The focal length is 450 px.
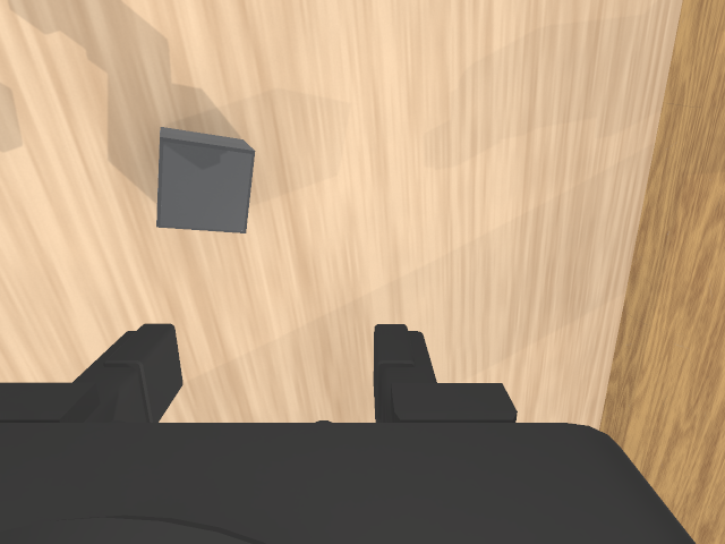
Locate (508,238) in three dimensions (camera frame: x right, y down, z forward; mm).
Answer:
(87, -20, 270)

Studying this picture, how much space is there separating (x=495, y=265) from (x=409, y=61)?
129mm

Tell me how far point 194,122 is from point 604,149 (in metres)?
0.231

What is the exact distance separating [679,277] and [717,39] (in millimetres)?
259

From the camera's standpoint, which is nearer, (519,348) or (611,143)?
(611,143)

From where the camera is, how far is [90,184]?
177mm

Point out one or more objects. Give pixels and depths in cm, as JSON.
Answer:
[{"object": "block", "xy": [203, 181], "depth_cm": 16.2}]

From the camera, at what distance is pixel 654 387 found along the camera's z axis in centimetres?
62.1

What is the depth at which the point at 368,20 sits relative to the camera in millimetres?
193

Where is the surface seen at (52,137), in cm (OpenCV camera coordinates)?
(-11.4, -5.0, 16.7)

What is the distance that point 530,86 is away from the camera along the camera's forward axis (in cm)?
23.5

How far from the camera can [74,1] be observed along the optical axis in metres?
0.154

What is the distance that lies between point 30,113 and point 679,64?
0.587m

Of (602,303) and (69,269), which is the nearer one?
(69,269)

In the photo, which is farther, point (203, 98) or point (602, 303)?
point (602, 303)

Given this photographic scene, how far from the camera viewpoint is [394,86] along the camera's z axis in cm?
20.8

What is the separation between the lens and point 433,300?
26.7 cm

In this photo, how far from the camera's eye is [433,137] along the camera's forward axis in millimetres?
225
